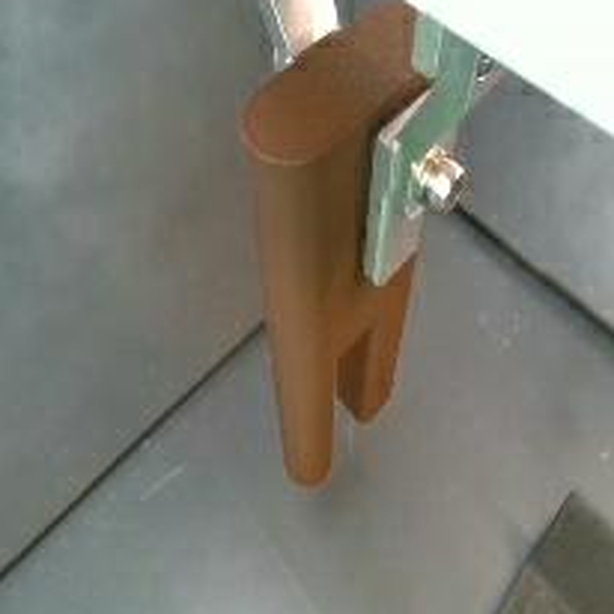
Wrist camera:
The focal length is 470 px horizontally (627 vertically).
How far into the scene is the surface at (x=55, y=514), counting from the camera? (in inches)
11.3 inches
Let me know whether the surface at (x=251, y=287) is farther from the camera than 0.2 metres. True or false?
true
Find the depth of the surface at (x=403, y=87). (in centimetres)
12.9 centimetres
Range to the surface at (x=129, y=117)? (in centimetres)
29.9 centimetres
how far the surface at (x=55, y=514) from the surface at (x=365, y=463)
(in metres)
0.193 metres
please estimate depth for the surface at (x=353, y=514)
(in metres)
0.287 metres
